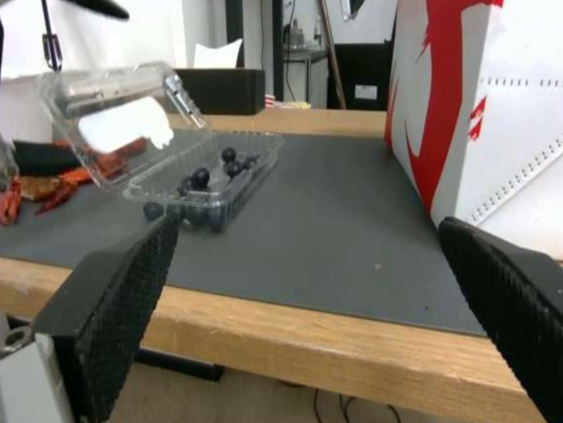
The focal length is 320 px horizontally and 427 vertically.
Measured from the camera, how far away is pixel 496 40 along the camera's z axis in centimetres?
20.6

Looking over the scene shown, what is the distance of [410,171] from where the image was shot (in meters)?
0.352

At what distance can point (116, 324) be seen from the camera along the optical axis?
0.080 metres

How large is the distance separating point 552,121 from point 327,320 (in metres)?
0.184

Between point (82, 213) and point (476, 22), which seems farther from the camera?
point (82, 213)

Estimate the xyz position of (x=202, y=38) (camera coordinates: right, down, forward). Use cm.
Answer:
(-22.8, -37.4, 91.5)

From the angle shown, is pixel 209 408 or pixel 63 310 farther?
pixel 209 408

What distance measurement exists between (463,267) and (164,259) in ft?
0.332

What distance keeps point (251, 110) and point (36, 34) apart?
701 mm

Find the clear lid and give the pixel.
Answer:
(117, 119)

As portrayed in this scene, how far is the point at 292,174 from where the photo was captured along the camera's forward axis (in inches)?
15.99

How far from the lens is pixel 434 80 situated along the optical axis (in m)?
0.274

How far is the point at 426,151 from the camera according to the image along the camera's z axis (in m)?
0.291

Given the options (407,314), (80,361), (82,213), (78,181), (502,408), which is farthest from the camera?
(78,181)

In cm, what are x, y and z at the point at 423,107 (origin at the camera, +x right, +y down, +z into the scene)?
(13.3, -7.3, 30.0)

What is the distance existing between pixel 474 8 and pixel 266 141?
0.277 metres

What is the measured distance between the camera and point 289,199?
34.4 cm

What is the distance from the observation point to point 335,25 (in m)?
2.550
